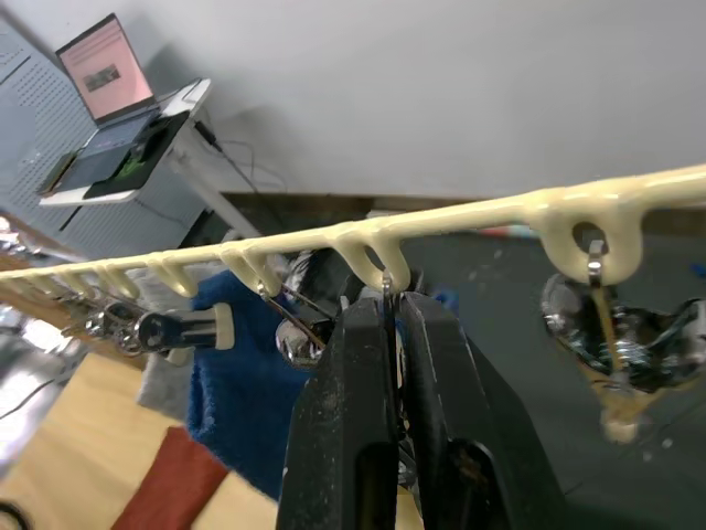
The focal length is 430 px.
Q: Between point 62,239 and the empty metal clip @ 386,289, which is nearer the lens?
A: the empty metal clip @ 386,289
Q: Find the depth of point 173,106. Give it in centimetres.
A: 105.0 centimetres
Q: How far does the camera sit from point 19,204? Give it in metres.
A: 1.332 metres
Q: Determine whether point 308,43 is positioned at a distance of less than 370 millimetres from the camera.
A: no
